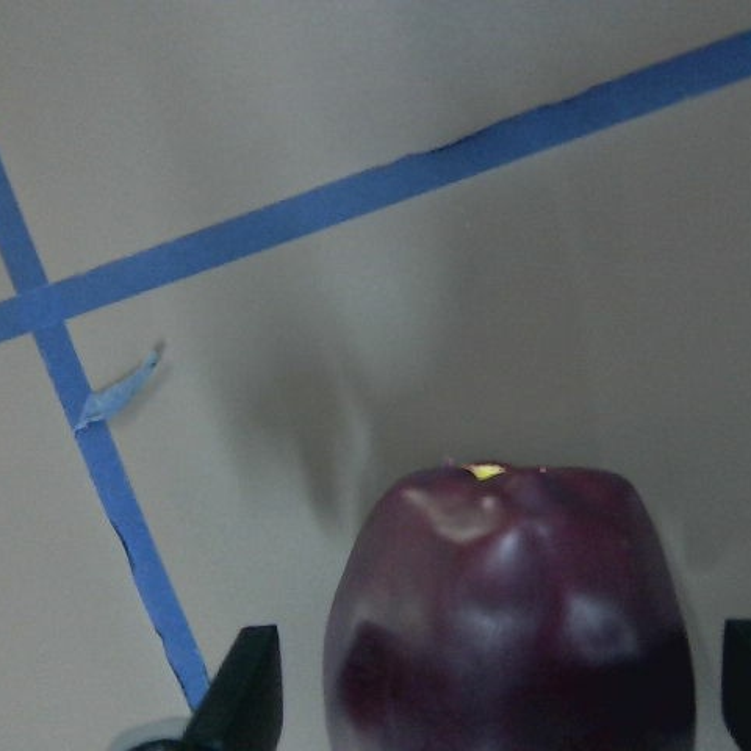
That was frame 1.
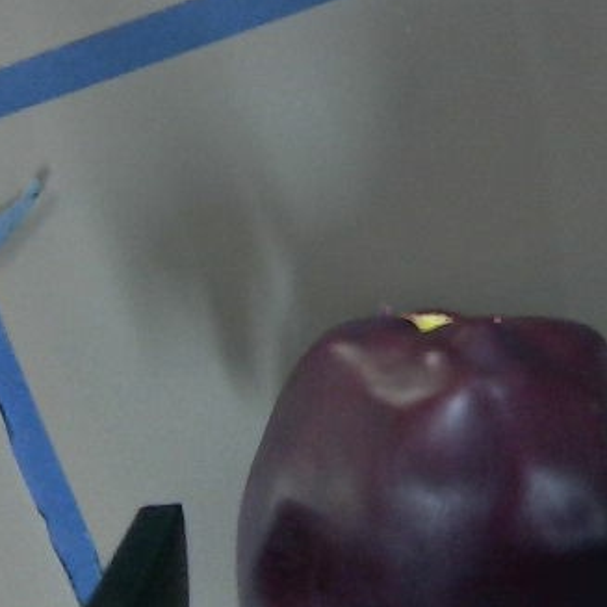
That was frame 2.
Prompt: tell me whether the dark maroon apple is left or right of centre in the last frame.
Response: right

